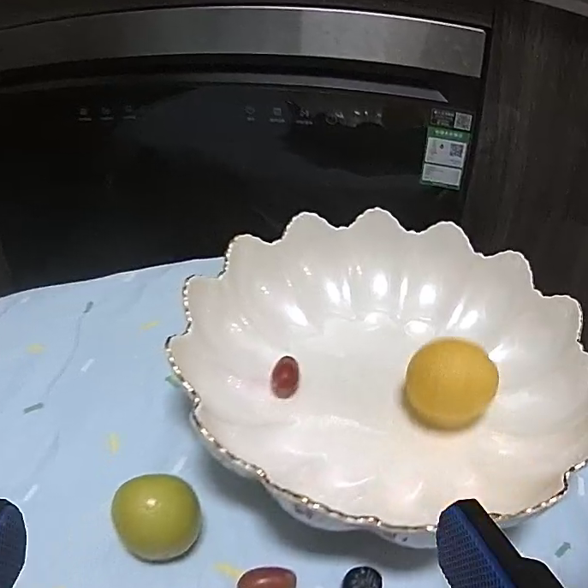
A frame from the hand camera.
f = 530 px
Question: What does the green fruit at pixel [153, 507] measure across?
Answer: around 46 millimeters

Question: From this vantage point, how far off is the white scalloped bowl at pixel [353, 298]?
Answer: around 409 millimeters

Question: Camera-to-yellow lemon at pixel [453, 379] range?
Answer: around 302 millimeters

